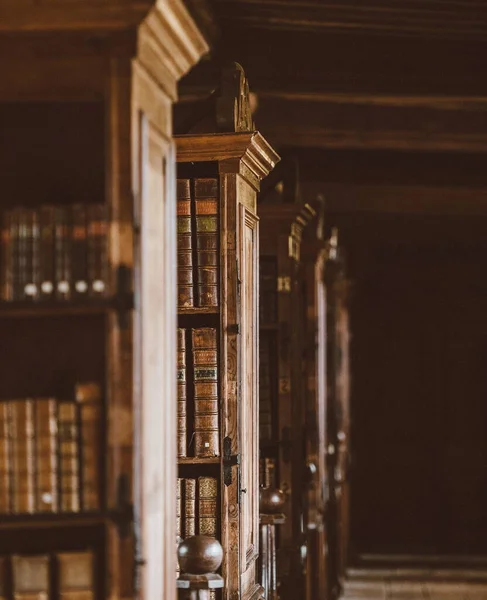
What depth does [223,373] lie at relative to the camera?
6528 mm

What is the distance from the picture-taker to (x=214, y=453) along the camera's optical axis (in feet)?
21.5

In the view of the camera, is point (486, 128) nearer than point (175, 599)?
No

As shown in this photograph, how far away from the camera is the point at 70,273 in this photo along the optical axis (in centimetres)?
417

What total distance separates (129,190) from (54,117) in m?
0.50

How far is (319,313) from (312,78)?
2.08 meters

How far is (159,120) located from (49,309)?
2.53 ft

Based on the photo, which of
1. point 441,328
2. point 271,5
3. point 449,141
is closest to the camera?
point 271,5

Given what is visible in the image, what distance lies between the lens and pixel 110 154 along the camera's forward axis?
420 cm

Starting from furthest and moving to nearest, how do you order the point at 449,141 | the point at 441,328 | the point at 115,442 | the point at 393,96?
the point at 441,328
the point at 449,141
the point at 393,96
the point at 115,442

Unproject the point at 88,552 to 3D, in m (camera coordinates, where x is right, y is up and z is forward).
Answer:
(-0.39, -0.64, 4.23)

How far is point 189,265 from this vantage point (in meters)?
6.54

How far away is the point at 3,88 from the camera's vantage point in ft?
14.3

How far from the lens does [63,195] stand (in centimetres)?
454

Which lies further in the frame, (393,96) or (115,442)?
(393,96)

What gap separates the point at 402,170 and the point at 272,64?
534 cm

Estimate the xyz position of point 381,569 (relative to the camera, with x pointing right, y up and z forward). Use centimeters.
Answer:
(140, -274, 1690)

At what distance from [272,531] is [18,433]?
360 centimetres

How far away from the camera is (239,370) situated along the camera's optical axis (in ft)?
21.6

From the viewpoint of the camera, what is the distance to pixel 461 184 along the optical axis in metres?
14.9

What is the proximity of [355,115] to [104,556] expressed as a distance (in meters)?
7.37

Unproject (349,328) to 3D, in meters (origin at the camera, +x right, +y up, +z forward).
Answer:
(1.18, -0.32, 18.46)

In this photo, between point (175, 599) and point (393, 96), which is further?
point (393, 96)
